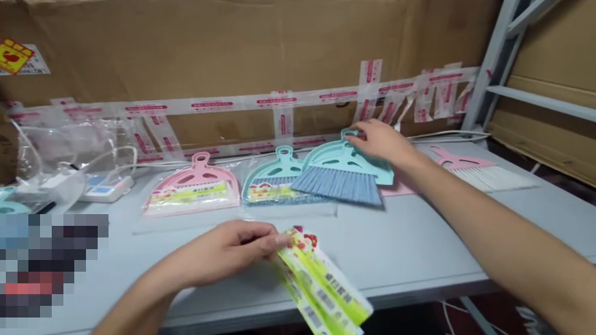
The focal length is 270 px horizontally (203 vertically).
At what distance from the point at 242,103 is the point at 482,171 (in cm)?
51.0

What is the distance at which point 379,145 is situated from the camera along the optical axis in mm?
494

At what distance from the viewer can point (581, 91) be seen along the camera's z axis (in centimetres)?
48.1

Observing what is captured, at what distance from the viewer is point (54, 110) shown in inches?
19.50

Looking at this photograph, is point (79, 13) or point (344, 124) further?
point (344, 124)

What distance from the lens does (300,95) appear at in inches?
20.69

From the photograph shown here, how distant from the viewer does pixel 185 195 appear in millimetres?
519

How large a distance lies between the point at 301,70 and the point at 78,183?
1.644 feet

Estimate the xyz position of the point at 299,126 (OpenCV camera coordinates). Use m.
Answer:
(0.005, -0.125, 0.600)

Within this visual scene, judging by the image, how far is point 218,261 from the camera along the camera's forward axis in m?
0.316

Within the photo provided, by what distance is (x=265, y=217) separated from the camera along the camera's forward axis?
1.564ft

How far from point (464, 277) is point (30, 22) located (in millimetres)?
788

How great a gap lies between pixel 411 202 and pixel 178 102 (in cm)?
49.9

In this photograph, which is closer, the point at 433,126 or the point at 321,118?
the point at 321,118

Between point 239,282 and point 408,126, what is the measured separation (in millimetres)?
550

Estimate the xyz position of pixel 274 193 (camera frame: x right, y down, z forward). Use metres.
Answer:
(-0.044, 0.060, 0.517)

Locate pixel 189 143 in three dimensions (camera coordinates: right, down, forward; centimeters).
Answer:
(-25.6, -7.2, 61.0)

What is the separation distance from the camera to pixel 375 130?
511 millimetres

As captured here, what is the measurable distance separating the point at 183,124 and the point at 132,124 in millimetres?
102

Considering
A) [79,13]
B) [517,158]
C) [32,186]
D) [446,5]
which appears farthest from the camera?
[517,158]

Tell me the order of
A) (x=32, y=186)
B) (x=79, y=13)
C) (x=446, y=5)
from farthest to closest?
(x=32, y=186) > (x=446, y=5) > (x=79, y=13)

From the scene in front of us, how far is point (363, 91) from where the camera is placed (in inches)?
21.56
